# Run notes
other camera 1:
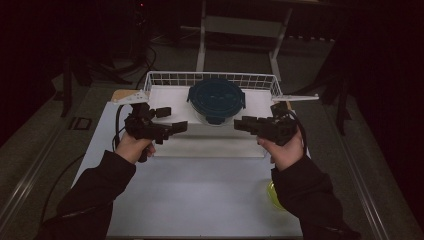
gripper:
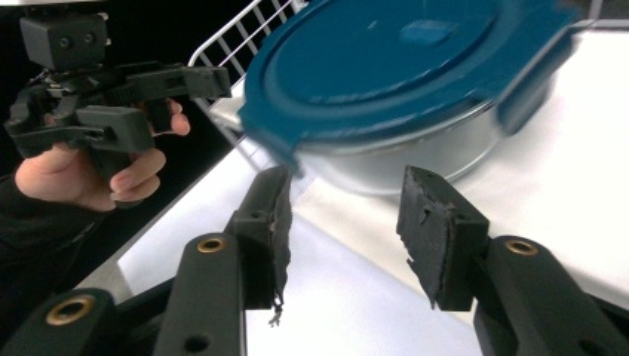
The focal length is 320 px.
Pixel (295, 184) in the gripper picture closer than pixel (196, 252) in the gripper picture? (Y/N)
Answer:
N
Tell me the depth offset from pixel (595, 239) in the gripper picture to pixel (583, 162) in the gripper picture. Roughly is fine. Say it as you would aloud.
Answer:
forty-nine millimetres
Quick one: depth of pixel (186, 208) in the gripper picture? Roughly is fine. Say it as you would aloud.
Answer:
five hundred seventy-three millimetres
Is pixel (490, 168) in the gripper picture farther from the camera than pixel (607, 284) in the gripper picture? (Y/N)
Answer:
Y
